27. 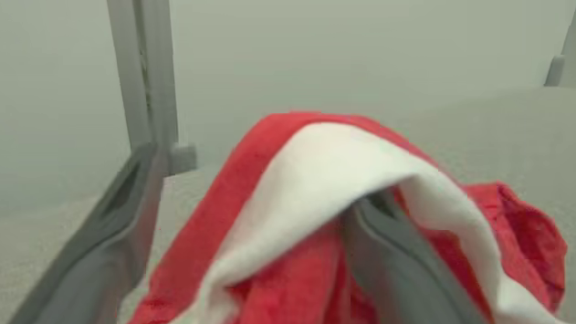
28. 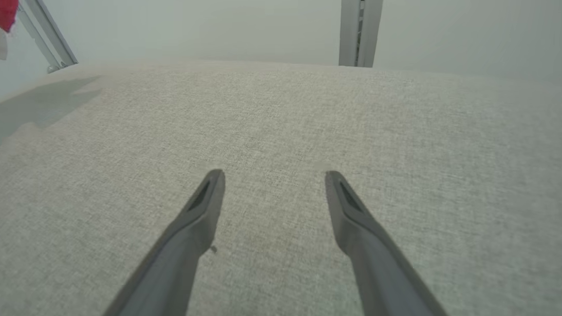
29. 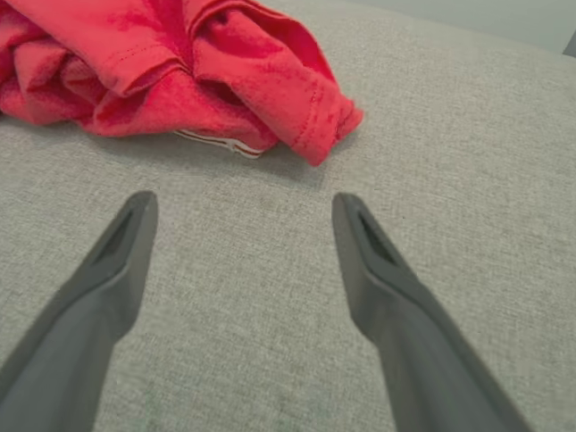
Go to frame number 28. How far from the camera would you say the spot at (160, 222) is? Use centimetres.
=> 14.0
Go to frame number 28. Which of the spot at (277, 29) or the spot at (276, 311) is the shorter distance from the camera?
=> spot at (276, 311)
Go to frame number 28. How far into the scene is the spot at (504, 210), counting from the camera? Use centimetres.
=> 12.9
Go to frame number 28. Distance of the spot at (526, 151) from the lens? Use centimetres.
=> 15.7
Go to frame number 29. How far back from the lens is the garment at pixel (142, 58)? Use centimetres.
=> 19.3
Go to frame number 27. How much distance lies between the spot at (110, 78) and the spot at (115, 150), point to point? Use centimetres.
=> 10.7
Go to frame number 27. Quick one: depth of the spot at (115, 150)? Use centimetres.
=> 60.8
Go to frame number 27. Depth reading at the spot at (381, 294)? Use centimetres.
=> 8.2
